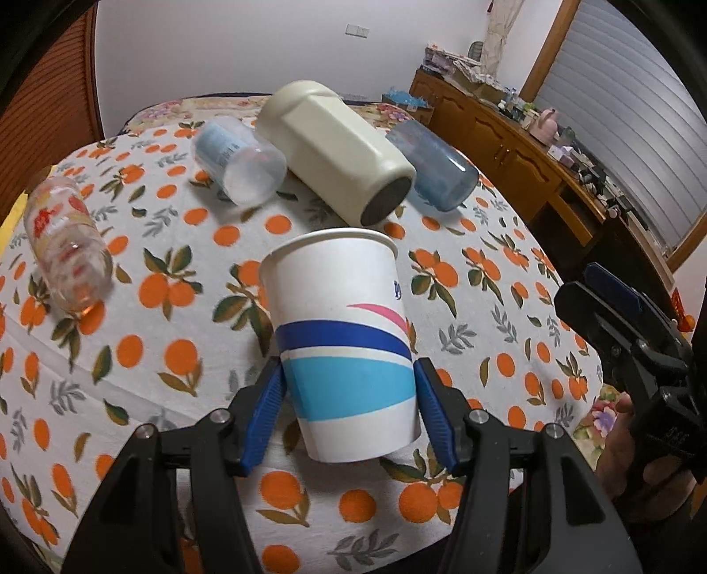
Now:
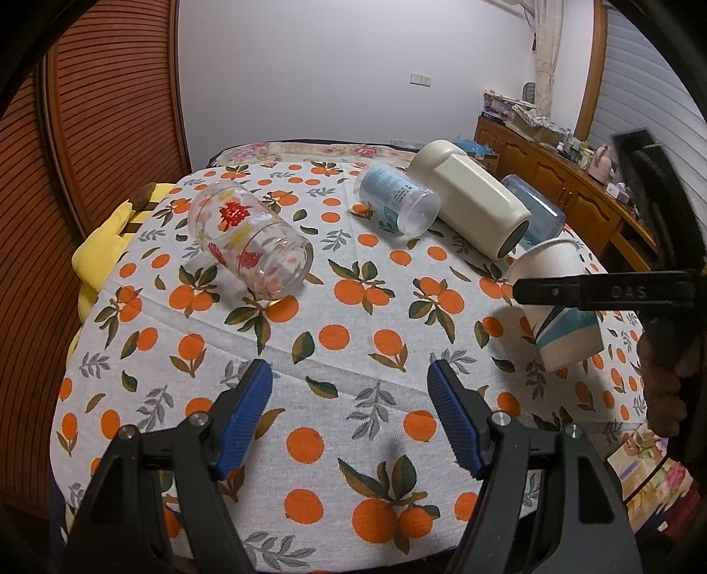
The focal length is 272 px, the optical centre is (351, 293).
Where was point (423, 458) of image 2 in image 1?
hidden
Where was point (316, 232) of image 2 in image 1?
[144, 213]
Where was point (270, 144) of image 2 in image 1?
[183, 101]
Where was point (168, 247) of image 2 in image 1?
[26, 252]
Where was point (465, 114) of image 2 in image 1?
[404, 67]
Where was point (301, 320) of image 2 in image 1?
[105, 331]
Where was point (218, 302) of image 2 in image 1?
[48, 314]
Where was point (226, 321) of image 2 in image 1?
[52, 336]
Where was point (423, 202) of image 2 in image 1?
[256, 162]
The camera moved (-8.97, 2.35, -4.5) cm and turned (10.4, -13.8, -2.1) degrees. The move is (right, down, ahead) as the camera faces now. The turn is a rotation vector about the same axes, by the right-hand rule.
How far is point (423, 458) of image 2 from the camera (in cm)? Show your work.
In image 1: hidden, so can't triangulate
Depth by eye: about 13.0 cm
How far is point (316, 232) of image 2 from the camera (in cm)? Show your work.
In image 1: (144, 213)
Lens distortion: too large to triangulate
Depth by eye: about 26.1 cm
